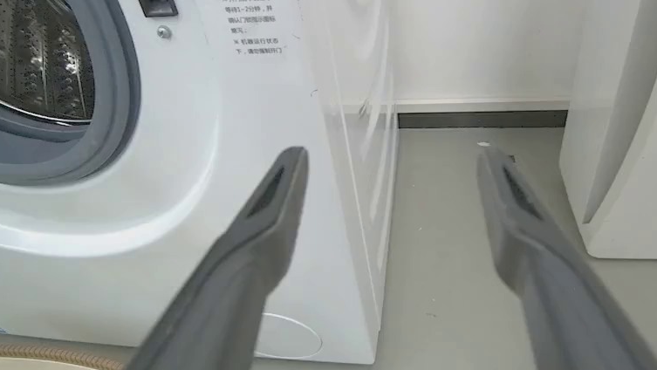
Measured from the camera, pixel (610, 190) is 51.1 centimetres away.
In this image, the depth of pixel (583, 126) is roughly 56.6 centimetres.
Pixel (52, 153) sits 43.0 centimetres from the camera.
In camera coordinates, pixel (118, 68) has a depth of 32.3 centimetres.
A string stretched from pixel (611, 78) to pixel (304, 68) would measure 39.9 centimetres.
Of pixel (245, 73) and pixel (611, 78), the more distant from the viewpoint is pixel (611, 78).
